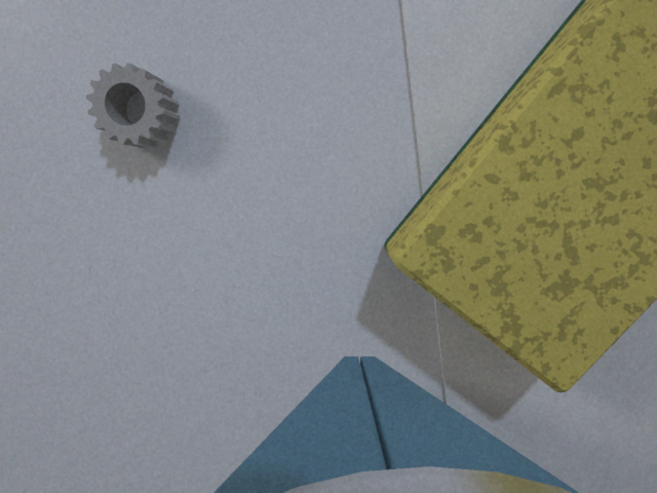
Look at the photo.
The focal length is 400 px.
Prompt: For the fingers to point straight at the sponge, how much horizontal and vertical travel is needed?
Response: 5.7 cm to the right and 6.2 cm up, then it's aligned.

Prompt: For the fingers to point straight at the gear, how much horizontal and vertical travel is needed?
Response: 8.8 cm to the left and 9.6 cm up, then it's aligned.

Prompt: For the fingers to point straight at the surface at (117, 338), how much horizontal and vertical travel is needed?
Response: 10.0 cm to the left and 0.3 cm up, then it's aligned.

